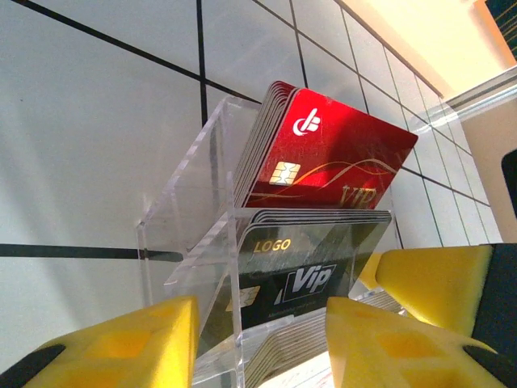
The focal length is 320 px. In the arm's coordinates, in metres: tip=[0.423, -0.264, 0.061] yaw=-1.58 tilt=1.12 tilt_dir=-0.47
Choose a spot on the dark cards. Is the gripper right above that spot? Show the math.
Dark cards: at (315, 271)
Spot straight below the gripper: (241, 315)
Error right in the picture ≈ 0.033 m
Error up in the picture ≈ 0.018 m
Picture right, in the arm's axes = (cos(yaw), sin(yaw)) = (cos(-1.58), sin(-1.58)) = (-0.009, -1.000)
Picture up, in the arm's axes = (-sin(yaw), cos(yaw)) = (1.000, -0.009)
Move = error right × picture right + error up × picture up = 0.033 × (-0.009, -1.000) + 0.018 × (1.000, -0.009) = (0.018, -0.033) m
Target = tip + move = (0.423, -0.264) + (0.018, -0.033) = (0.441, -0.297) m
Distance to move = √(0.018² + (-0.033)²) = 0.038 m
Lined up (within 0.02 m)? 0.038 ≥ 0.02, so no
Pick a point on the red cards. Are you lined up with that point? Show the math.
Red cards: at (331, 162)
Spot straight below the gripper: (241, 315)
Error right in the picture ≈ 0.019 m
Error up in the picture ≈ 0.051 m
Picture right, in the arm's axes = (cos(yaw), sin(yaw)) = (cos(-1.58), sin(-1.58)) = (-0.009, -1.000)
Picture up, in the arm's axes = (-sin(yaw), cos(yaw)) = (1.000, -0.009)
Move = error right × picture right + error up × picture up = 0.019 × (-0.009, -1.000) + 0.051 × (1.000, -0.009) = (0.051, -0.019) m
Target = tip + move = (0.423, -0.264) + (0.051, -0.019) = (0.474, -0.283) m
Distance to move = √(0.051² + (-0.019)²) = 0.054 m
Lined up (within 0.02 m)? 0.054 ≥ 0.02, so no
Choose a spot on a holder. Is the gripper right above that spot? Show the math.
Holder: at (182, 212)
Spot straight below the gripper: (241, 315)
Error right in the picture ≈ -0.006 m
Error up in the picture ≈ 0.044 m
Picture right, in the arm's axes = (cos(yaw), sin(yaw)) = (cos(-1.58), sin(-1.58)) = (-0.009, -1.000)
Picture up, in the arm's axes = (-sin(yaw), cos(yaw)) = (1.000, -0.009)
Move = error right × picture right + error up × picture up = -0.006 × (-0.009, -1.000) + 0.044 × (1.000, -0.009) = (0.044, 0.006) m
Target = tip + move = (0.423, -0.264) + (0.044, 0.006) = (0.467, -0.258) m
Distance to move = √(0.044² + 0.006²) = 0.044 m
Lined up (within 0.02 m)? 0.044 ≥ 0.02, so no
